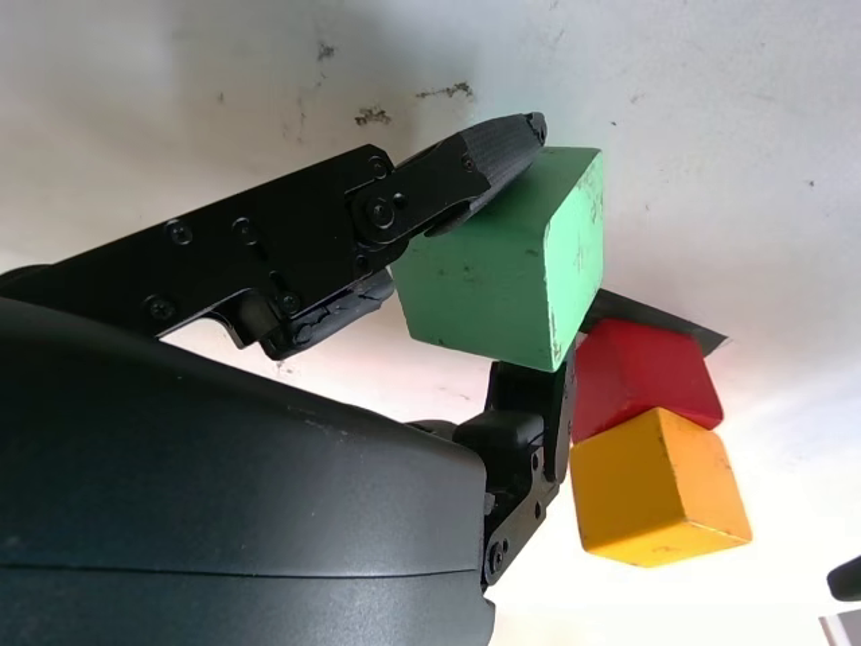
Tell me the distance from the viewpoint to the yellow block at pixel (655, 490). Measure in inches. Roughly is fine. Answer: Approx. 8 inches.
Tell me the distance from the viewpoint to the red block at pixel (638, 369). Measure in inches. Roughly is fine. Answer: Approx. 9 inches.
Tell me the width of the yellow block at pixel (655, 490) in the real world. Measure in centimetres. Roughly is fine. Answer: Approx. 6 centimetres.
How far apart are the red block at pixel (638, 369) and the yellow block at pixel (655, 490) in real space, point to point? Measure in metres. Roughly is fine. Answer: Approx. 0.05 metres.
